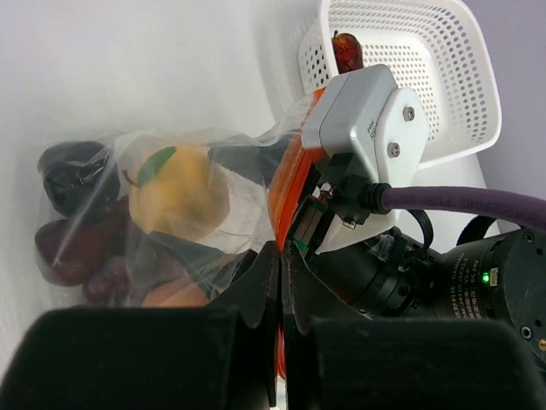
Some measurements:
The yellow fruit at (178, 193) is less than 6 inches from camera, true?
No.
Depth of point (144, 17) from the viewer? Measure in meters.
~0.355 meters.
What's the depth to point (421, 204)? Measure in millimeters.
~113 millimeters.
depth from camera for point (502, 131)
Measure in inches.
~25.2 inches.
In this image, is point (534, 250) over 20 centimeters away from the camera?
No.
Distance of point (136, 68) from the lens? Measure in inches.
~13.6 inches.
